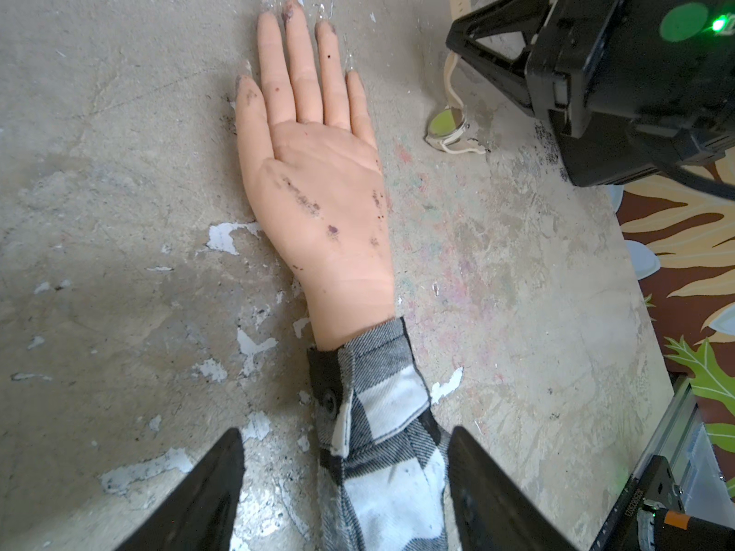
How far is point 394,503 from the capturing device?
5.16 inches

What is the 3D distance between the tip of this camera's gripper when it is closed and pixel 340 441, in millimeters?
37

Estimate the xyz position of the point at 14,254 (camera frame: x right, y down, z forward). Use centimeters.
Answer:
(-14.1, -0.8, 11.4)

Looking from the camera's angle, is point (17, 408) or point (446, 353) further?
point (446, 353)

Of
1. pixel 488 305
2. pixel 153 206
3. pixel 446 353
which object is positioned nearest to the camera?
pixel 153 206

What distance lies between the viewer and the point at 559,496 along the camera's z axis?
28.6 centimetres

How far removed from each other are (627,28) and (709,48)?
0.03m

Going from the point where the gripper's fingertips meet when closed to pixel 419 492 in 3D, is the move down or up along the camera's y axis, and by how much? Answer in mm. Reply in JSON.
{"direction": "down", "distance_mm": 38}

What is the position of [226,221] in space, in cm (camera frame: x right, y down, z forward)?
(-7.7, -2.8, 16.3)

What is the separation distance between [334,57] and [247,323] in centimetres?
16.2

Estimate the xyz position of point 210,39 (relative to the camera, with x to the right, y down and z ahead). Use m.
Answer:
(-0.094, -0.133, 0.177)

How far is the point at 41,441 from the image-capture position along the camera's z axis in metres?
0.11

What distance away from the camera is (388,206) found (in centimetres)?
23.4

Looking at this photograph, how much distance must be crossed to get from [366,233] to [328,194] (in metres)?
0.03

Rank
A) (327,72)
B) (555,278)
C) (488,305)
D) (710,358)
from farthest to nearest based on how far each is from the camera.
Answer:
1. (710,358)
2. (555,278)
3. (488,305)
4. (327,72)

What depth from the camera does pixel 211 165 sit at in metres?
0.16

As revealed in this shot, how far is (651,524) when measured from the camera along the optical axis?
12.86 inches

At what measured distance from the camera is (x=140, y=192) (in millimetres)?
143

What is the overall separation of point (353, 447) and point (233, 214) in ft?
0.41

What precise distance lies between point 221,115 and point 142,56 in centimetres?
4.4

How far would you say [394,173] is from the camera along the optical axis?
24.4 centimetres

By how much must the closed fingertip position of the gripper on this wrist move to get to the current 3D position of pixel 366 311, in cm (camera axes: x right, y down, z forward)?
(0.5, -3.2, 6.0)

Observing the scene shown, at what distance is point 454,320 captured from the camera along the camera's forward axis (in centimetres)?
25.1

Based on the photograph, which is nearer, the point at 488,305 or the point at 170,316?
the point at 170,316

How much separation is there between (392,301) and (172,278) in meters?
0.11

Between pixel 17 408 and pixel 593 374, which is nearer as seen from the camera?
pixel 17 408

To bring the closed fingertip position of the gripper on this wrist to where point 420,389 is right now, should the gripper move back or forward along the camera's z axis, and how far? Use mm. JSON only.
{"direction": "forward", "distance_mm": 57}
